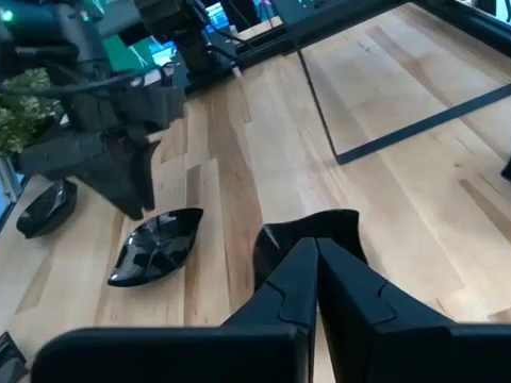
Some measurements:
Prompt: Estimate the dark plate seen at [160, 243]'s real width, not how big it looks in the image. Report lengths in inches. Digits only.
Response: 3.6

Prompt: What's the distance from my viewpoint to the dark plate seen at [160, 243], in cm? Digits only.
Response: 34.3

